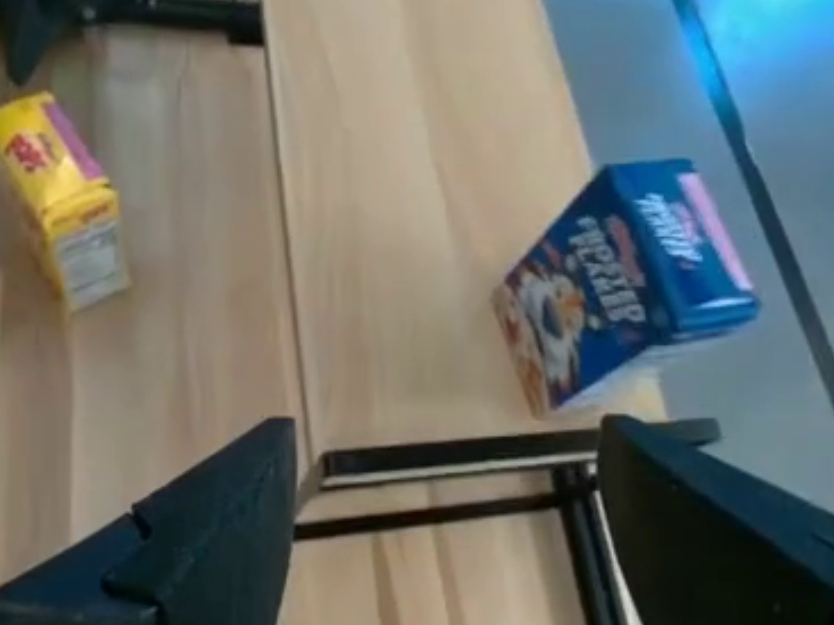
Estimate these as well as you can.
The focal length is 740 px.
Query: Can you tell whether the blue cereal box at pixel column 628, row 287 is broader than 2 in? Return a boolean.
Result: True
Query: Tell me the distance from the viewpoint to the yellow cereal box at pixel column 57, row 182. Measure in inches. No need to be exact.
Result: Maybe 15 in.
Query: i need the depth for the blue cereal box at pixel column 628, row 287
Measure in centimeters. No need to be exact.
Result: Roughly 30 cm.
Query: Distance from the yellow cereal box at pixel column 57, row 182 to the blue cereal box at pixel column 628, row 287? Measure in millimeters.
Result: Somewhere around 287 mm.
